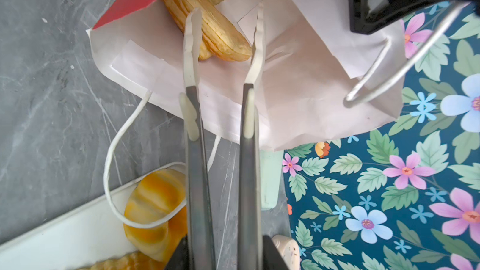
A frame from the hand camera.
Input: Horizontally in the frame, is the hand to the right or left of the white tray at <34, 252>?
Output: right
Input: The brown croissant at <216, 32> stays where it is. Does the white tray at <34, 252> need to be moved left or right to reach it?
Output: right
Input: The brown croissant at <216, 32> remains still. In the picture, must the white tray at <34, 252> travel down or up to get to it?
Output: up
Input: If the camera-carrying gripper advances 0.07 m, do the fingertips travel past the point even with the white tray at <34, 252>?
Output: yes
